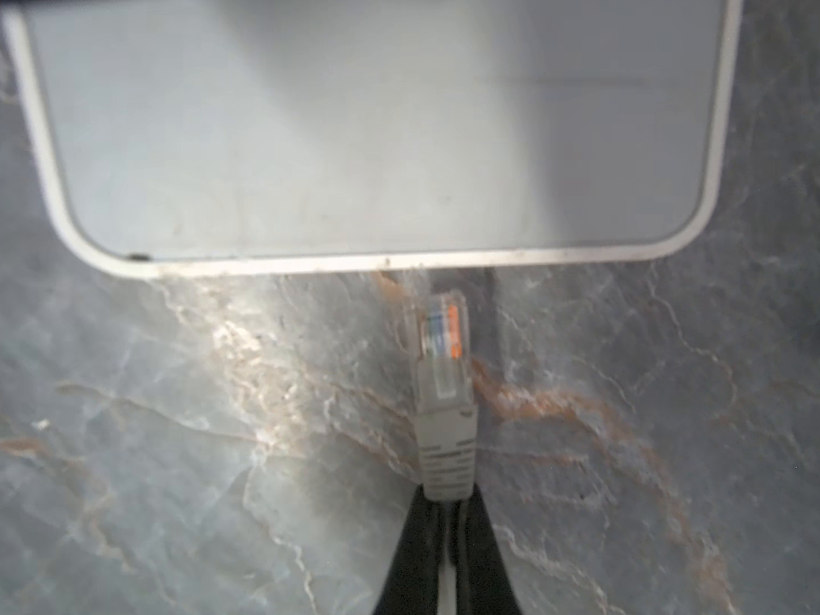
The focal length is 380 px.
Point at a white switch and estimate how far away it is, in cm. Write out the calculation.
Position in the image: (364, 108)
Endpoints: (28, 131), (728, 104)
Span in the image = √((728 - 28)² + (131 - 104)²) = 701 px
Physical span ≈ 13.9 cm
Distance = focal length × physical span / span in the image = 380 × 13.9 / 701 = 7.5 cm
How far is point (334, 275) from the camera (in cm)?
8.2
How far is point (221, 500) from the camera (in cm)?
9.2
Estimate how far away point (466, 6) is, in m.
0.072
